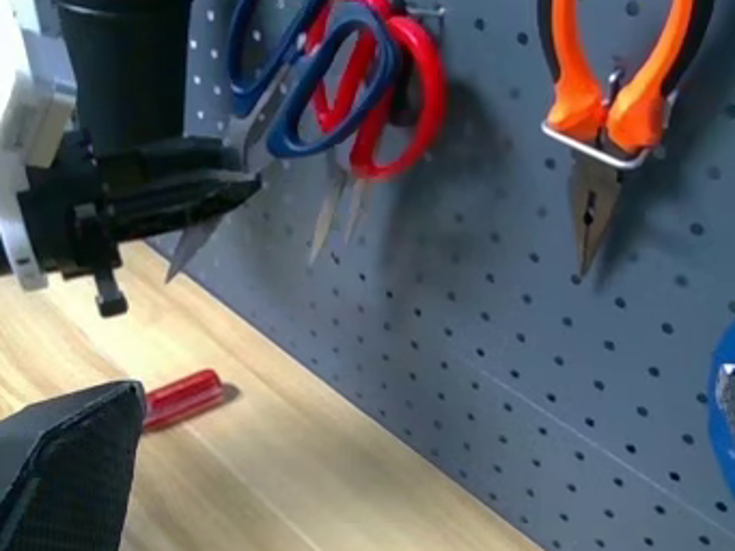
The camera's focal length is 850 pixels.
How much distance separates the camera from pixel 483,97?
Pixel 483,97 appears at a camera distance of 0.395 m.

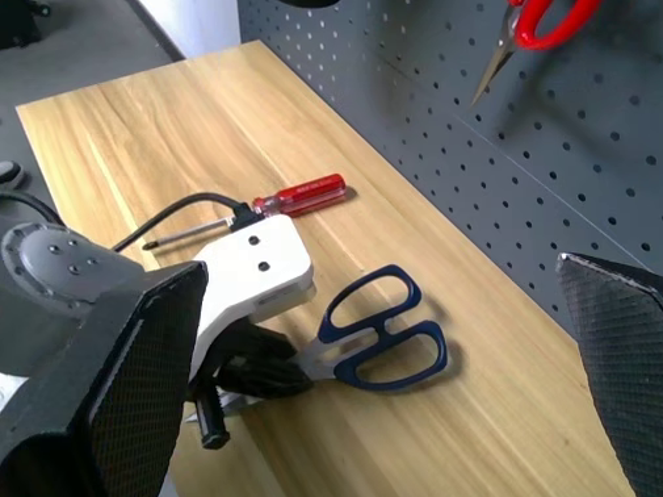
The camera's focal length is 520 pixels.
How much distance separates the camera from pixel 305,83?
Pixel 305,83 appears at a camera distance of 0.616 m.

